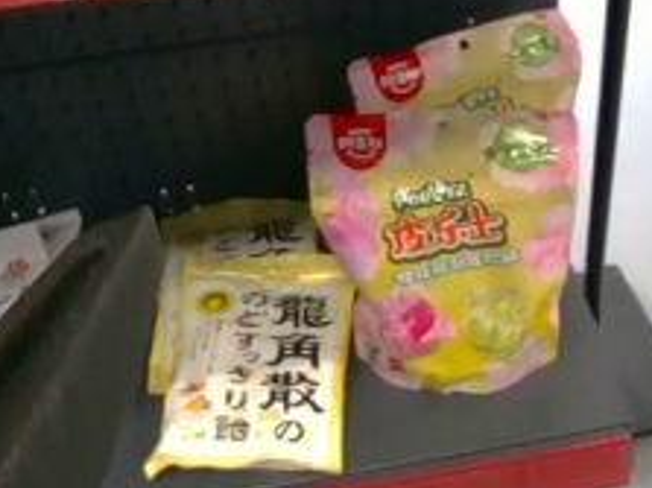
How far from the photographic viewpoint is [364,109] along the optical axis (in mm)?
653

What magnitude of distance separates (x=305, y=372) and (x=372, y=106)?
19.5 cm

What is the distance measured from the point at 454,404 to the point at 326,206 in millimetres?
176

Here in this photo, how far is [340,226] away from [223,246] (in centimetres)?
18.4

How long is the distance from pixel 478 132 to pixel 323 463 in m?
0.24

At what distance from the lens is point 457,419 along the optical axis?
0.68 meters

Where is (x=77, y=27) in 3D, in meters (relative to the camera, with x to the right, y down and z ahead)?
(-0.178, -0.158, 0.741)

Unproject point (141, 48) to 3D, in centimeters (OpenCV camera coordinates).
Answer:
(-13.5, -14.8, 75.8)

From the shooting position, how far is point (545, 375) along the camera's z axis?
2.288ft

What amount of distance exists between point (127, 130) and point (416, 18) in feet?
0.82

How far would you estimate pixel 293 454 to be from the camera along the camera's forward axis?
65.5 centimetres

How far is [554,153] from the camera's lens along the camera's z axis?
1.948 ft

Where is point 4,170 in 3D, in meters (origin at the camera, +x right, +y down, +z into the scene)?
(-0.256, -0.058, 0.824)

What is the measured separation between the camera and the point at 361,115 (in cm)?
61.7

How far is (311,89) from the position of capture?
2.626 feet

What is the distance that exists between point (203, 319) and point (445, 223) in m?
0.21

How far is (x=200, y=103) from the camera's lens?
797mm

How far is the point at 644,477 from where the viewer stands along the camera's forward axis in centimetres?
119.4
